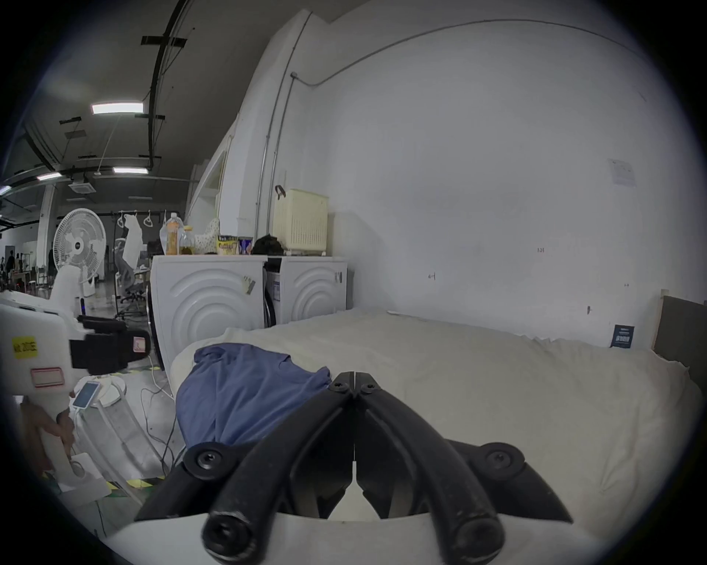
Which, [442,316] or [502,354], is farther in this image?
[442,316]

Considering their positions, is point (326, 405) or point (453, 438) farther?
point (453, 438)

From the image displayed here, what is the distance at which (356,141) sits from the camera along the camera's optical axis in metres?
1.554

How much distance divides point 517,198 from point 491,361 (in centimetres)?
88.4

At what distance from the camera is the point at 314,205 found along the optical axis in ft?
4.949

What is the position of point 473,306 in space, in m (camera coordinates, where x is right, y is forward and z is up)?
(0.683, 1.066, -0.133)

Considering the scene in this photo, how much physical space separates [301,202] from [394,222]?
678 millimetres

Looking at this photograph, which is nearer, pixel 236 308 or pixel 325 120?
pixel 236 308

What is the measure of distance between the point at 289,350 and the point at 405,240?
3.335 feet

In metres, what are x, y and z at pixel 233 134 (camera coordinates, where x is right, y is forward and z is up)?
(-1.614, 2.043, 1.990)

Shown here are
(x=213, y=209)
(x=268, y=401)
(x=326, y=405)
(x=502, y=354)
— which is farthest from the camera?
(x=213, y=209)

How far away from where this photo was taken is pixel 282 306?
3.632 ft

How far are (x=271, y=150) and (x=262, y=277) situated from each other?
156.7 cm

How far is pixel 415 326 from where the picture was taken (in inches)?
39.37

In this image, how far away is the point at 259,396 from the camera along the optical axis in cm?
39.7

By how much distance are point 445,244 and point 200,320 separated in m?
1.357

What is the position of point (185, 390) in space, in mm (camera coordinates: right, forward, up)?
(-460, 401, -296)

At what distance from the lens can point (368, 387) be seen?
9.3 cm

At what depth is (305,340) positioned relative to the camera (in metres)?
0.773

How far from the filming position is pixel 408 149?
1.263m

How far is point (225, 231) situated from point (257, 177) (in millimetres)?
678

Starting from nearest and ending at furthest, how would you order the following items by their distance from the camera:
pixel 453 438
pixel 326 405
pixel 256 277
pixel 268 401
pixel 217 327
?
pixel 326 405 < pixel 453 438 < pixel 268 401 < pixel 217 327 < pixel 256 277

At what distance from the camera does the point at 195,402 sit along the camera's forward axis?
363 millimetres
